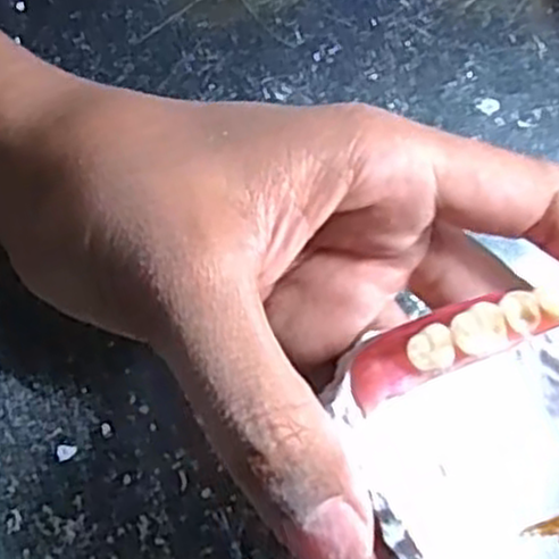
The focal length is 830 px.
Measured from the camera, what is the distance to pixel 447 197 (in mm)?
173

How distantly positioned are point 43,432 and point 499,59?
0.184 meters

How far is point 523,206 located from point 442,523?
0.210ft

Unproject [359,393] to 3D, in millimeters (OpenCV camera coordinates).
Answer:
(15, 21, 169)

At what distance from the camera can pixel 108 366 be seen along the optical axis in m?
0.237

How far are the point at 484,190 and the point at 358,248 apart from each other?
0.030m

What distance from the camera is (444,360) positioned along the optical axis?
0.166 meters

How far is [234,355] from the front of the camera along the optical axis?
0.144 meters

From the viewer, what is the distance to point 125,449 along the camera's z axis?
0.233 metres

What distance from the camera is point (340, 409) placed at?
0.551 ft

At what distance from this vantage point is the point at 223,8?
270 mm

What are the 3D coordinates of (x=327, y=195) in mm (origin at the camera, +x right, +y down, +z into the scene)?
(9, -17, 166)

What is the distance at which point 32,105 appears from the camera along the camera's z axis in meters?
0.171

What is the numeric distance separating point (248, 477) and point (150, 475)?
0.301 feet

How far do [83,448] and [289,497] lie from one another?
100mm

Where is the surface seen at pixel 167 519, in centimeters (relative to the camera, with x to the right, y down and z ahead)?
(-3.0, 6.3, 23.1)

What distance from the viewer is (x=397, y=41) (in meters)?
0.274
